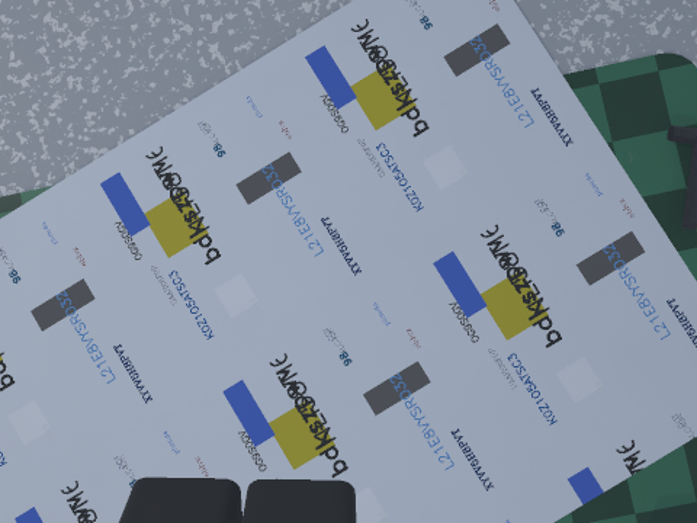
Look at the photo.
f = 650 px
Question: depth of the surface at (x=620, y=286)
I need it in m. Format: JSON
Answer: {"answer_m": 0.251}

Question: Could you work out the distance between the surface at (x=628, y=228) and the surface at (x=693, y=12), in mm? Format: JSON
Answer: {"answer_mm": 88}

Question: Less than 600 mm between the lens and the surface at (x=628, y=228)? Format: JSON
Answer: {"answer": true}

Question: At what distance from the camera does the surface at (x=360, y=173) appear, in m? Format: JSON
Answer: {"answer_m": 0.254}

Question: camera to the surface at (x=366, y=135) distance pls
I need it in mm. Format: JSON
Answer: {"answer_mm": 255}

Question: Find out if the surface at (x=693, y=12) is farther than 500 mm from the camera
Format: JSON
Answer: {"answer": false}

